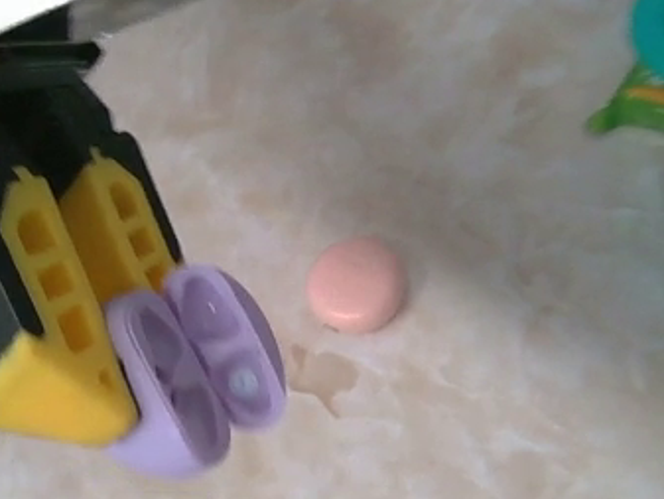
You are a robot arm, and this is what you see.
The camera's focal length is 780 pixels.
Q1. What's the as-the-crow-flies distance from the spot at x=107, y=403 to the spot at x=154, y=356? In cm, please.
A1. My estimate is 1.7 cm.

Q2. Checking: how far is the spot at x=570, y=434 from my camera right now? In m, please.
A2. About 0.334 m from the camera.

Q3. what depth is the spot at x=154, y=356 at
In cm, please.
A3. Around 18.5 cm.

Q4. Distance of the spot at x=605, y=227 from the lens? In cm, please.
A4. It's about 37.9 cm away.

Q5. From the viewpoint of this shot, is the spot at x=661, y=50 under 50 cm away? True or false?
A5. True.

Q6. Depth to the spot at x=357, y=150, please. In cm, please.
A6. About 44.1 cm from the camera.

